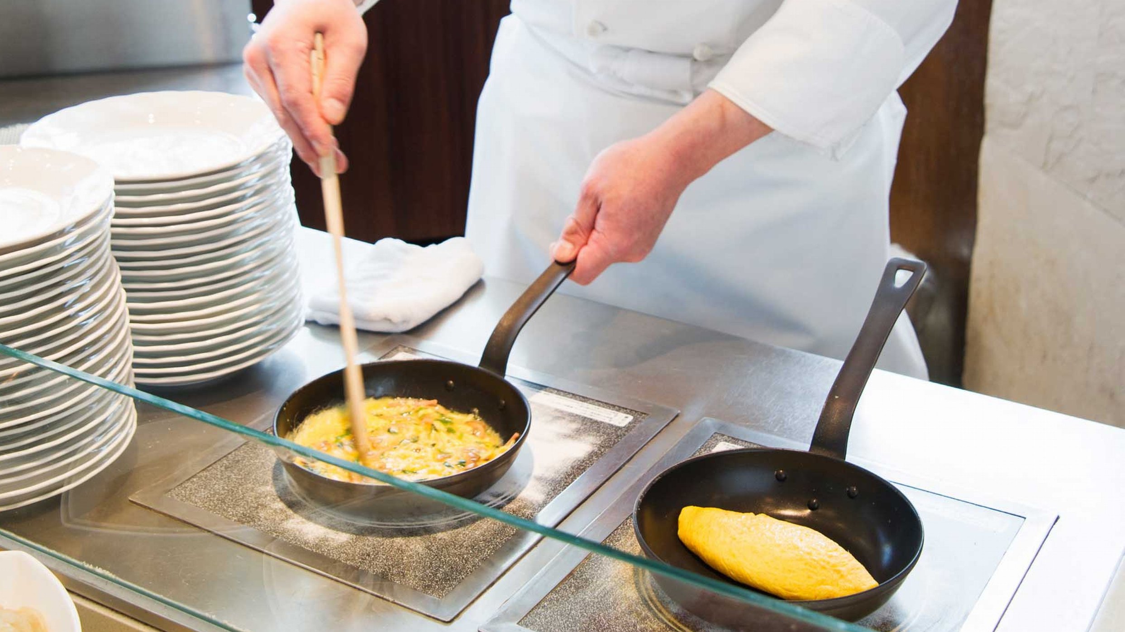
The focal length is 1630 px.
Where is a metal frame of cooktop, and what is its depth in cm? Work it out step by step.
Location: (373, 579)
Edge pixels: (130, 498), (679, 413)
Apparent size = √((679 − 130)² + (498 − 413)²) = 556 px
Actual size ≈ 36.2 cm
Distance = focal length × actual size ÷ apparent size = 1630 × 36.2 ÷ 556 = 106.1 cm
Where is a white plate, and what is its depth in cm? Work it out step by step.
Location: (162, 134)
Edge pixels: (20, 139), (281, 132)
Apparent size = √((281 − 20)² + (139 − 132)²) = 261 px
Actual size ≈ 23.2 cm
Distance = focal length × actual size ÷ apparent size = 1630 × 23.2 ÷ 261 = 144.9 cm
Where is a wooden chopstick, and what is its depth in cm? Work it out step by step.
Location: (344, 309)
Edge pixels: (317, 33), (364, 464)
Apparent size = √((364 − 317)² + (464 − 33)²) = 434 px
Actual size ≈ 32.7 cm
Distance = focal length × actual size ÷ apparent size = 1630 × 32.7 ÷ 434 = 122.8 cm
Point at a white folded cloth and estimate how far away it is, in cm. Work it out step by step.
Location: (401, 285)
Edge pixels: (308, 312), (479, 260)
Apparent size = √((479 − 308)² + (312 − 260)²) = 179 px
Actual size ≈ 16.6 cm
Distance = focal length × actual size ÷ apparent size = 1630 × 16.6 ÷ 179 = 151.2 cm
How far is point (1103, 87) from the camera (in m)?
1.901
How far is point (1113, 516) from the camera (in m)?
1.171
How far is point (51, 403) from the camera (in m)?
1.106
